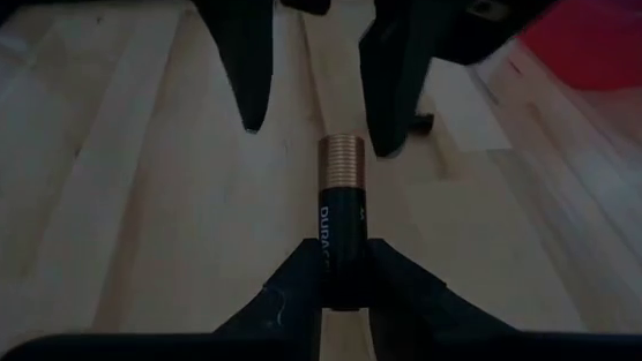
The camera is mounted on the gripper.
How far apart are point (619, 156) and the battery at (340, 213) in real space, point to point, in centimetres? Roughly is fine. 27 centimetres
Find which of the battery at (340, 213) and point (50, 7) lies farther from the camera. Point (50, 7)
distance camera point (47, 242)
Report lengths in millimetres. 216 millimetres
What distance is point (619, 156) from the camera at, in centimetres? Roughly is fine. 27 centimetres
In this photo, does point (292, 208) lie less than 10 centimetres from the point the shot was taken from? No
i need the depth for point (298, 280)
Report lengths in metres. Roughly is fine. 0.08 metres
